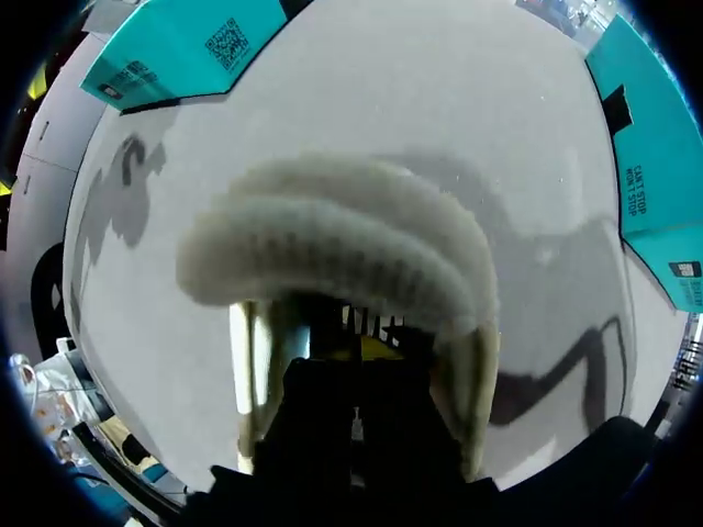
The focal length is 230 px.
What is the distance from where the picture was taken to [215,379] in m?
0.147

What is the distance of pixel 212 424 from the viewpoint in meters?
0.147

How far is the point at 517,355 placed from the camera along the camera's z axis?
121 millimetres

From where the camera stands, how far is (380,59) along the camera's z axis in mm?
144

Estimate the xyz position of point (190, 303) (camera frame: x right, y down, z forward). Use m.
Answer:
(-0.136, 0.041, 0.152)

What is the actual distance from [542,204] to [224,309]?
0.789 ft

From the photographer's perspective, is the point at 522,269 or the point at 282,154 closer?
the point at 522,269

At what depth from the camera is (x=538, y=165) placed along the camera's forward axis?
0.125 metres

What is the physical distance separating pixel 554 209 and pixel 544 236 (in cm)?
2.5

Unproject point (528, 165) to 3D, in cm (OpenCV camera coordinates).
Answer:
(12.4, -6.3, 12.6)

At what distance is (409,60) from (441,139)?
86 mm

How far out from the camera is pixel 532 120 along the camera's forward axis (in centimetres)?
12.6

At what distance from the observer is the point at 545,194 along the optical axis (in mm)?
123

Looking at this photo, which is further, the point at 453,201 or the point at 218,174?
the point at 218,174

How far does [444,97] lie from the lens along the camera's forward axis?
0.136m

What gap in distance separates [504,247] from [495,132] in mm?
84

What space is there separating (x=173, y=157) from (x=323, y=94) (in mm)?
161

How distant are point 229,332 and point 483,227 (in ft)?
0.621

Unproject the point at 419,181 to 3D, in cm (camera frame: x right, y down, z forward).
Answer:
(3.8, -4.4, 13.5)

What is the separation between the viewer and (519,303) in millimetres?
123

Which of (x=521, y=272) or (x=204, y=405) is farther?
(x=204, y=405)
